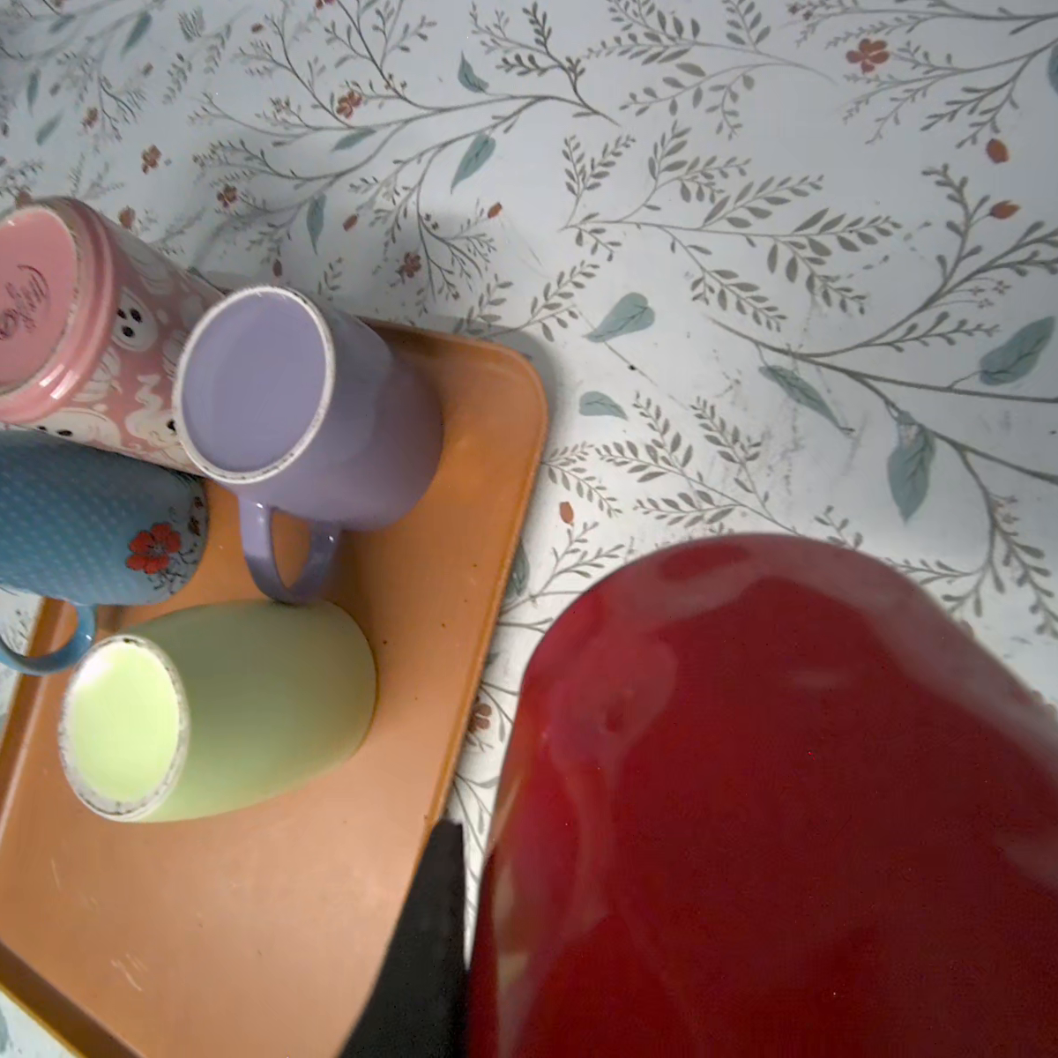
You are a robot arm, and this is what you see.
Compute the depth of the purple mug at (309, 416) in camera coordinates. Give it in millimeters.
I'd estimate 214 mm.
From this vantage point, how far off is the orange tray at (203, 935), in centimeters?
Approximately 29.9 cm.
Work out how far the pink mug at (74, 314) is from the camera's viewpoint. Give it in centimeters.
Around 21.2 cm.
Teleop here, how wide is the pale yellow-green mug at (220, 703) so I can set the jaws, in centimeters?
About 7.3 cm, judging by the image.
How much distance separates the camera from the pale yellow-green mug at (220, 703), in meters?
Close to 0.205 m.
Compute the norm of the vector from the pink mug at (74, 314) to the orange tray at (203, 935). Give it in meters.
About 0.279 m apart.
